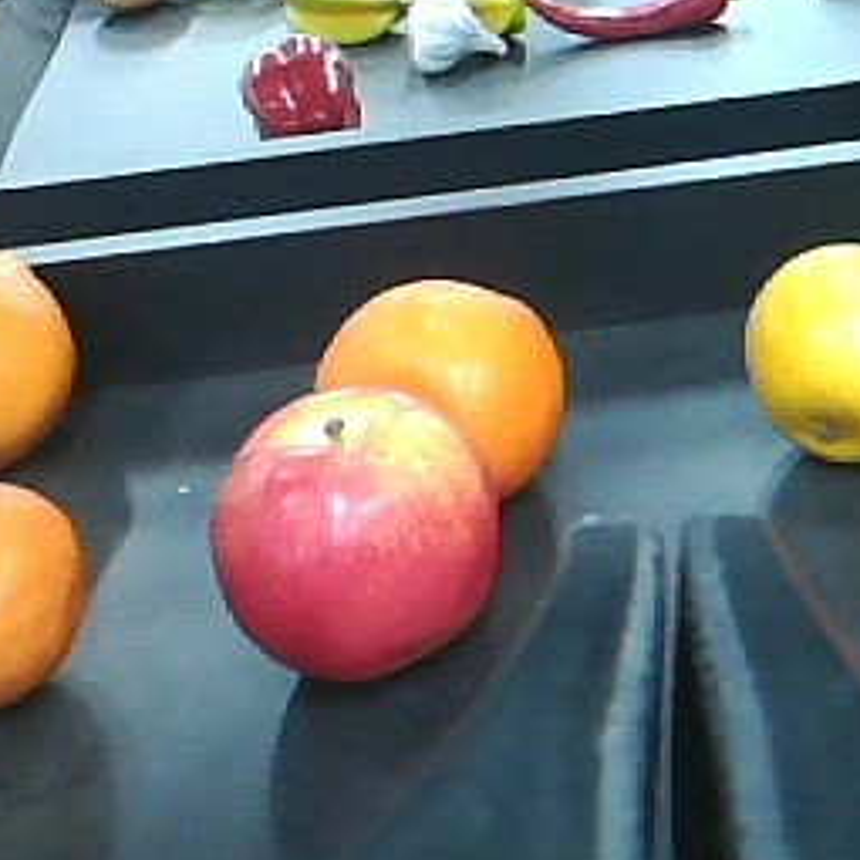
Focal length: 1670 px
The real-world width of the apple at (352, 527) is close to 9.3 cm.
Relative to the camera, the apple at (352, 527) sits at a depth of 53.0 cm.
